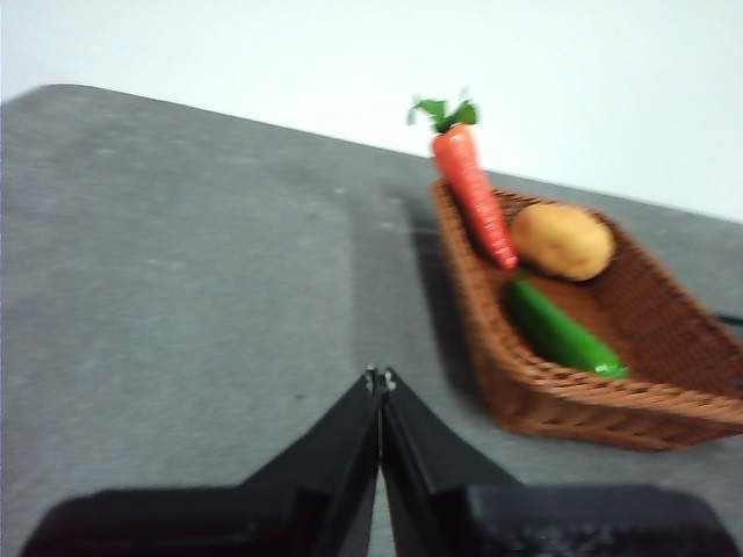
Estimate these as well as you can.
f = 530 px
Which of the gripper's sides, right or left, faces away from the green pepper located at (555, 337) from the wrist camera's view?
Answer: left
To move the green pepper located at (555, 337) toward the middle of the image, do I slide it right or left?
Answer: left
